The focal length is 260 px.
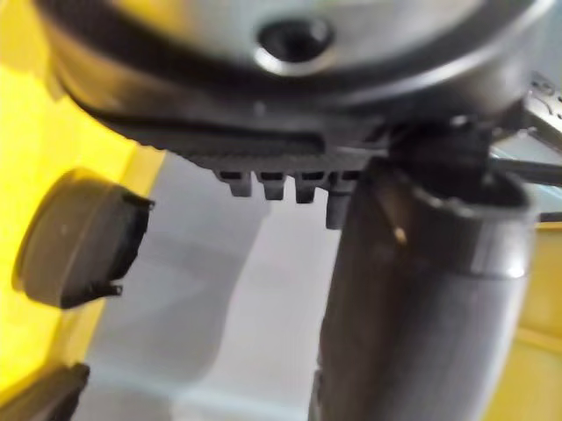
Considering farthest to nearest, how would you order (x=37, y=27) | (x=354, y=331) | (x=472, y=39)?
1. (x=37, y=27)
2. (x=354, y=331)
3. (x=472, y=39)

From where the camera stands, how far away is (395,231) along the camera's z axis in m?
0.052

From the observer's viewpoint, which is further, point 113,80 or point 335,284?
point 335,284

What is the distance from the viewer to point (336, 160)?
6.7cm

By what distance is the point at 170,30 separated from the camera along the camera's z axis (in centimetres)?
4.4

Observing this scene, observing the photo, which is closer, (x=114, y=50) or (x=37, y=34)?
(x=114, y=50)

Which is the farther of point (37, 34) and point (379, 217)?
point (37, 34)

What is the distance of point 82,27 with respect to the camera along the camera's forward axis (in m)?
0.043

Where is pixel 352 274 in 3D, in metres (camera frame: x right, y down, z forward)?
(0.014, 0.012, 0.062)

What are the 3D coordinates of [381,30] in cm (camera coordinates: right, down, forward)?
(1.4, -3.2, 4.3)

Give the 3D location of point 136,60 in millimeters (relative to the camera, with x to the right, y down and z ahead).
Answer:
(-27, -29, 46)

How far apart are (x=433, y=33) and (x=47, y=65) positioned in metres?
0.265

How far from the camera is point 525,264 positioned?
44 mm

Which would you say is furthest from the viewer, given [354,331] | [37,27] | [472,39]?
[37,27]

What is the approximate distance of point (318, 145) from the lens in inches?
2.27

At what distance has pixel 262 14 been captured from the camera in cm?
4.2

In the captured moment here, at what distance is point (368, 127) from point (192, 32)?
0.116 ft

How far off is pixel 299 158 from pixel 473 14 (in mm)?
40

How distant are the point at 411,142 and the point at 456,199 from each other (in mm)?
16

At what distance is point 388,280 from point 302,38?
0.047 meters

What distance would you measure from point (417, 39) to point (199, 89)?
3.8cm

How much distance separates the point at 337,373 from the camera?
68 millimetres

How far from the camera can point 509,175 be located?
0.052 m
